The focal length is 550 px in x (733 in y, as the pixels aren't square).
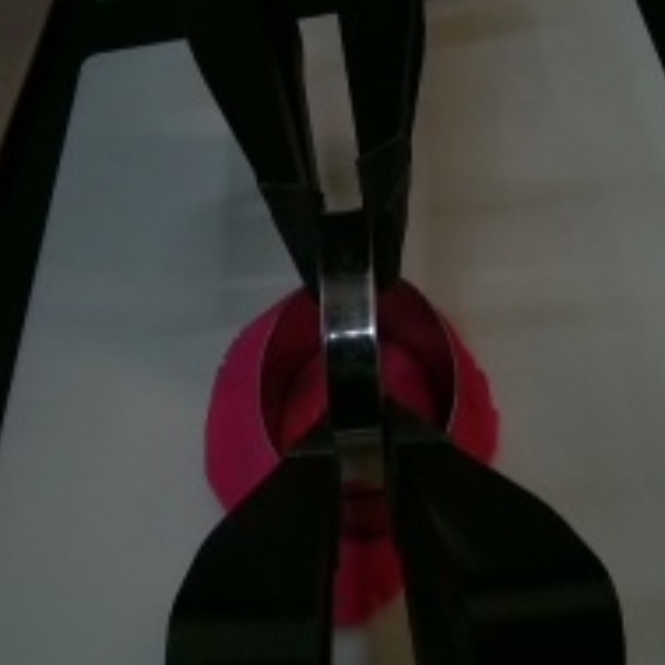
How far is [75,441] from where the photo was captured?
0.583ft

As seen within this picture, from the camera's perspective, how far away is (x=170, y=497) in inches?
6.57

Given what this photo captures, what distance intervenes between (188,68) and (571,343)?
0.176 m

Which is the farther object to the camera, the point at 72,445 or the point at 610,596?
the point at 72,445

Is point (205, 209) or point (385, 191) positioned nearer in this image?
point (385, 191)

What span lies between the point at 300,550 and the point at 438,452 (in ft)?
0.137

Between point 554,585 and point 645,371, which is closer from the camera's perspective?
point 554,585

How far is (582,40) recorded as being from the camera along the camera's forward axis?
22.0cm

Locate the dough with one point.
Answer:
(255, 445)

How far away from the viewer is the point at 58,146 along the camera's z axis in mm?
232

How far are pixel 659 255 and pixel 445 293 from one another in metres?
0.071

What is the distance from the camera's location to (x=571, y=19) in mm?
225

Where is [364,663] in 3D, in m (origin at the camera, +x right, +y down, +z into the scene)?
(0.008, 0.066, 0.143)

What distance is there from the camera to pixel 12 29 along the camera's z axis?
26.5 centimetres

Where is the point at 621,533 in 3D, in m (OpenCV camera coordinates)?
(0.080, 0.042, 0.149)

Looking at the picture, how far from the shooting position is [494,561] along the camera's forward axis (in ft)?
0.258

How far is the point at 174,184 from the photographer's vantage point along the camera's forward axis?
0.215 meters

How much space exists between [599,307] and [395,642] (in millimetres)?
102
